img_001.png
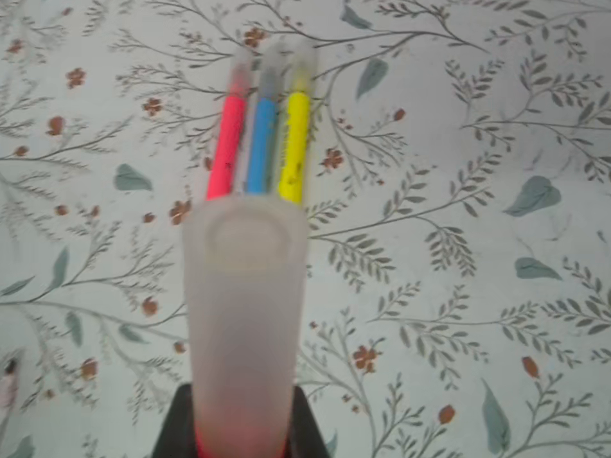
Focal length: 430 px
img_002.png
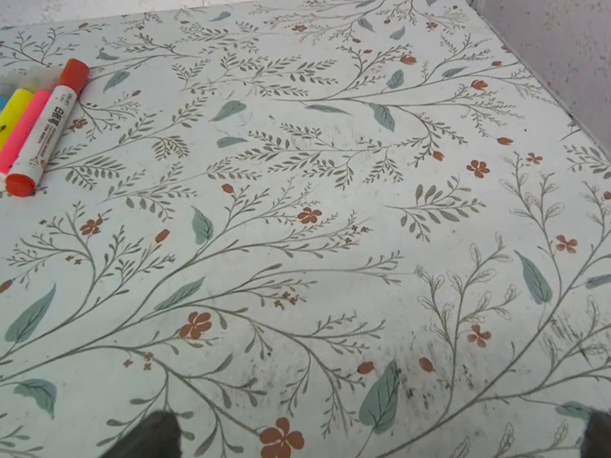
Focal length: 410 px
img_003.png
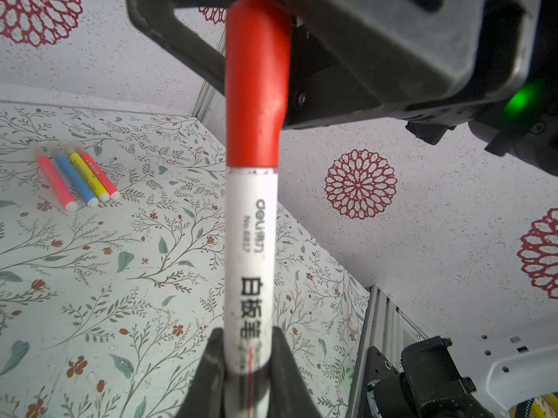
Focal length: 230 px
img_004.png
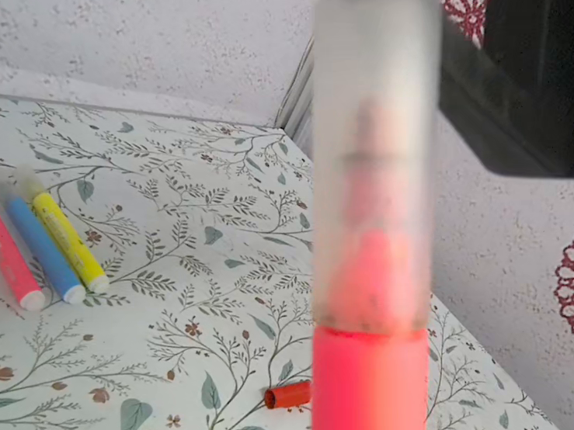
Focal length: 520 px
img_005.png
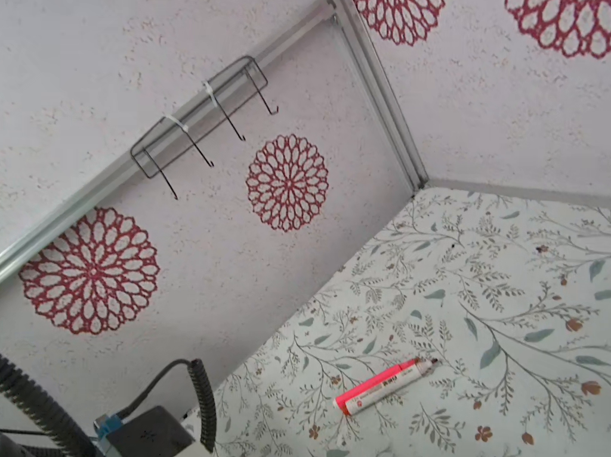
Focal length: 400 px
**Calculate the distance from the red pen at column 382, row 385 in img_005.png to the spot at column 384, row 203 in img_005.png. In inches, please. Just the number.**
18.1

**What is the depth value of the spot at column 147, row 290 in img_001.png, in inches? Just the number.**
11.1

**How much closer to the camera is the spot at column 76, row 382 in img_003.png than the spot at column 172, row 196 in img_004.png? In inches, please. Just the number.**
14.6

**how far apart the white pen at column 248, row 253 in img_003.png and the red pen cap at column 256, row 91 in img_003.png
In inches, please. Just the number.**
1.6

